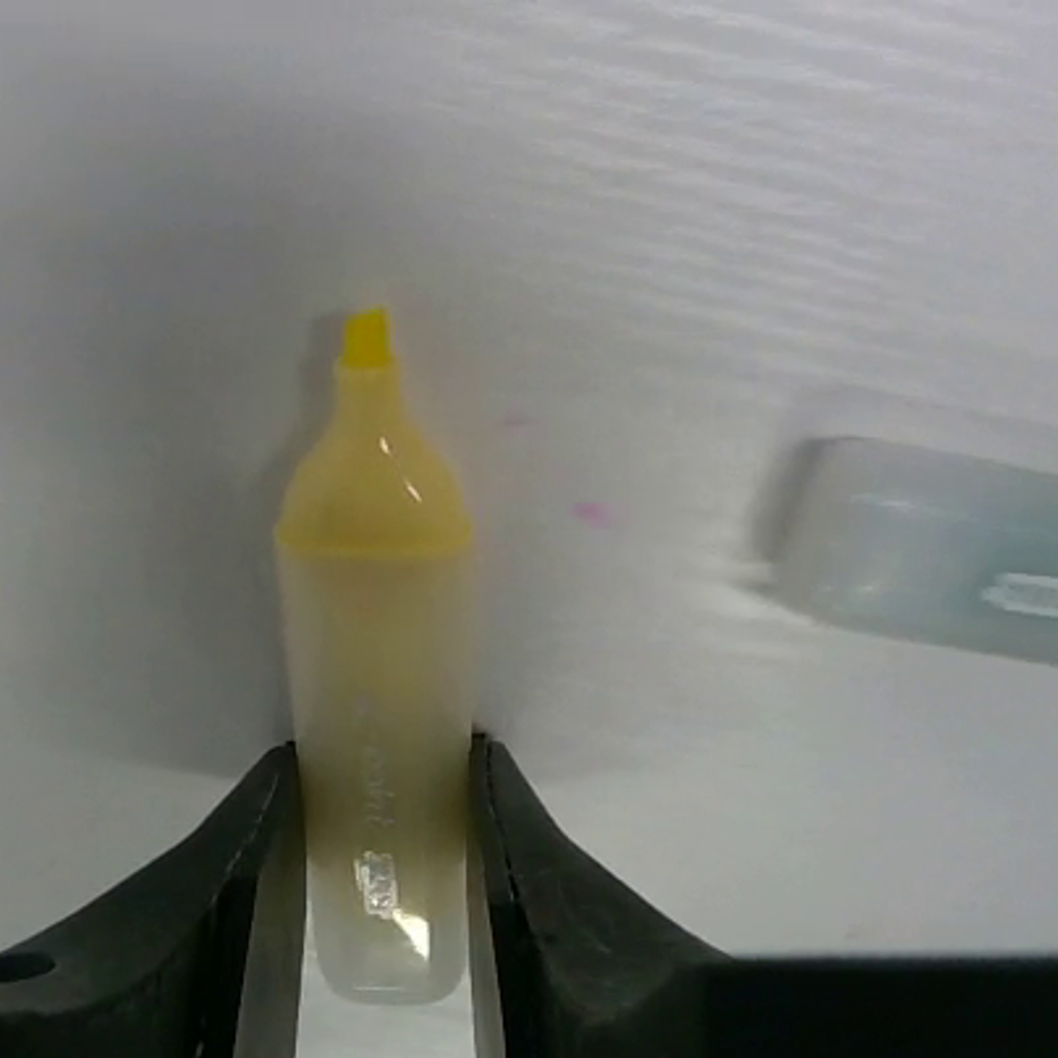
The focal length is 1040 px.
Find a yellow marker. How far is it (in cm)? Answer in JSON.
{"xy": [373, 530], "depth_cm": 11.5}
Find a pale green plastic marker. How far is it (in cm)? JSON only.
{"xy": [965, 551], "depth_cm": 12.9}
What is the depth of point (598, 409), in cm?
12.1
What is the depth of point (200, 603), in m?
0.136
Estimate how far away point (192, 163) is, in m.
0.109
